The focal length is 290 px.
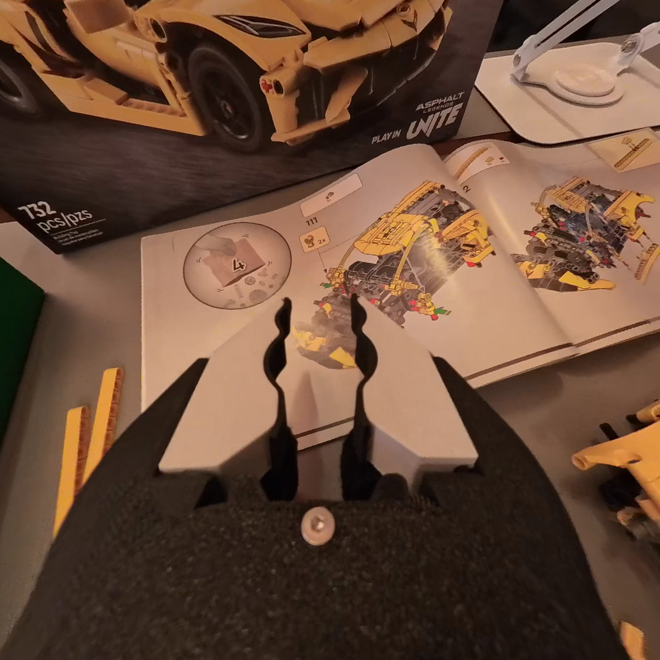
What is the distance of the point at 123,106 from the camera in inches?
6.71

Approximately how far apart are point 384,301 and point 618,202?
0.803ft

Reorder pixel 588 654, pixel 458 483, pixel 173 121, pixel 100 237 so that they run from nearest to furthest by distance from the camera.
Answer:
1. pixel 588 654
2. pixel 458 483
3. pixel 173 121
4. pixel 100 237

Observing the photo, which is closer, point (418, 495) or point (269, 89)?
point (418, 495)

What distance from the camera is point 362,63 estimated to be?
204 mm

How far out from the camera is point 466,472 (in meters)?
0.063

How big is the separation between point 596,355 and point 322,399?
190 mm

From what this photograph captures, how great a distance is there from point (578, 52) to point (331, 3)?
0.391 metres

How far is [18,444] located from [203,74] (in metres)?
0.253

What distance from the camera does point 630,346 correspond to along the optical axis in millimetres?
204

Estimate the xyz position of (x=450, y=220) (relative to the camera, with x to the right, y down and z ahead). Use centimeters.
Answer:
(8.3, -7.6, 20.0)

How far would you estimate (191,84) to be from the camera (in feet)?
0.574

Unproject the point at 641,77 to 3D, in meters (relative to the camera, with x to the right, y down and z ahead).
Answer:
(0.365, -0.296, 0.339)

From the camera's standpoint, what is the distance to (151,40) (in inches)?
6.03

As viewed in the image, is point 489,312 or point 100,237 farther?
point 100,237

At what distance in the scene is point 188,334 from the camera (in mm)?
202

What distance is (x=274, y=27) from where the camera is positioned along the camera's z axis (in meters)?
0.170
